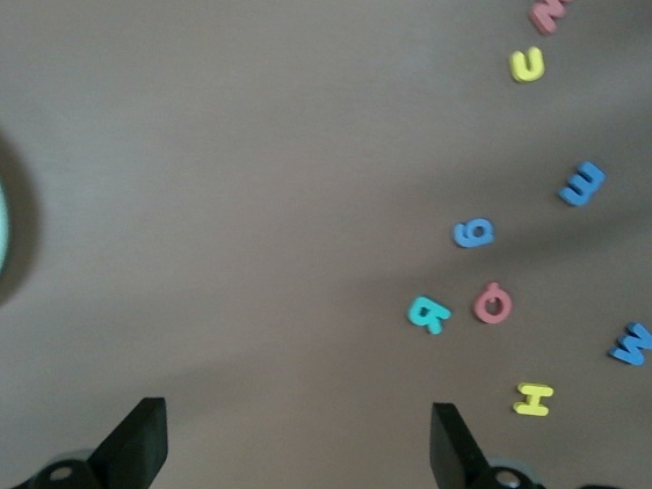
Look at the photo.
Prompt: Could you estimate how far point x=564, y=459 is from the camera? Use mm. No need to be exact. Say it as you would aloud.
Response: Four hundred forty-nine millimetres.

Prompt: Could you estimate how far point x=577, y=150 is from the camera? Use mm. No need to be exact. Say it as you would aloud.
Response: Four hundred two millimetres.

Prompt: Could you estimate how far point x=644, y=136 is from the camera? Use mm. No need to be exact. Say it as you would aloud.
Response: Four hundred four millimetres.

